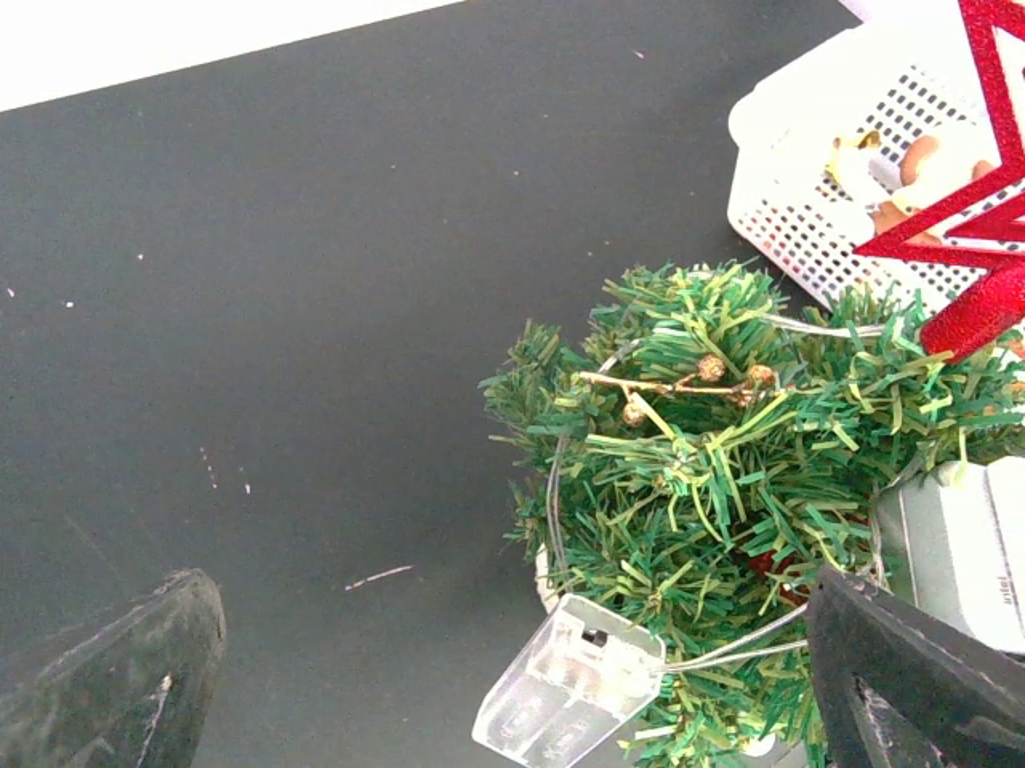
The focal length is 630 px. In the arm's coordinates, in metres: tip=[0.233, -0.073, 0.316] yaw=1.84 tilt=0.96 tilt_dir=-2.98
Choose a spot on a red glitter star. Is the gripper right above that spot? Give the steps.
Red glitter star: at (990, 304)
Spot straight below the gripper: (442, 697)
Gap right in the image ≈ 0.097 m
Gap up in the image ≈ 0.061 m
Image right, in the arm's axes = (cos(yaw), sin(yaw)) = (cos(1.84), sin(1.84)) = (-0.266, 0.964)
Image up, in the arm's axes = (-sin(yaw), cos(yaw)) = (-0.964, -0.266)
Move = gap right * image right + gap up * image up = 0.097 * (-0.266, 0.964) + 0.061 * (-0.964, -0.266) = (-0.085, 0.077) m
New position = tip + move = (0.233, -0.073) + (-0.085, 0.077) = (0.148, 0.004) m
Distance to move = sqrt((-0.085)^2 + 0.077^2) = 0.115 m
Lined up (within 0.02 m)? 0.115 >= 0.02, so no
